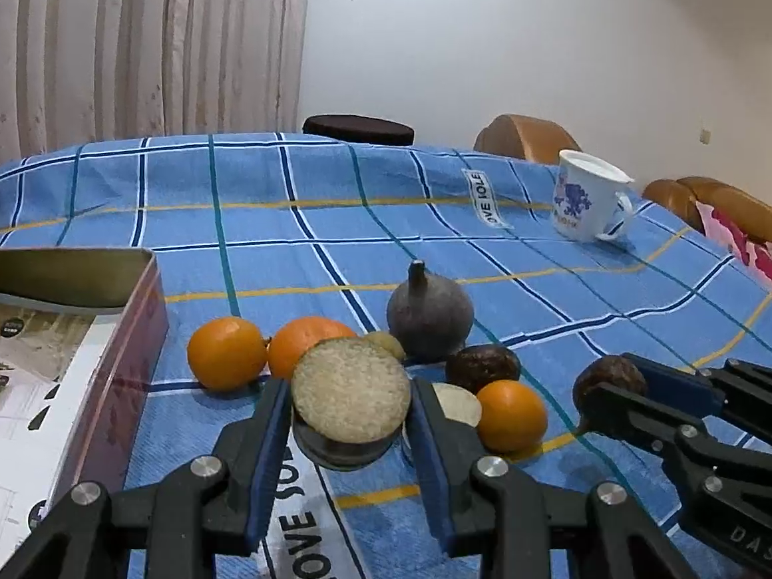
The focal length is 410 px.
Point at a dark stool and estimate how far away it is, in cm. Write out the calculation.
Location: (345, 126)
Endpoints: (303, 124), (414, 133)
Apparent size = sqrt((414 - 303)^2 + (133 - 124)^2) = 111 px
Actual size: about 58.7 cm
Distance = focal length * actual size / apparent size = 410 * 58.7 / 111 = 216.8 cm
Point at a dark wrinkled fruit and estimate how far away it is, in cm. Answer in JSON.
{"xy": [471, 367], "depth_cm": 19.6}
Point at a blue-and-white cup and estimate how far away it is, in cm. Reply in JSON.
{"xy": [589, 190], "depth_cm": 41.4}
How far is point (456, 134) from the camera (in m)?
2.455
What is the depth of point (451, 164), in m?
0.478
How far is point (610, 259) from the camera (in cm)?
40.9
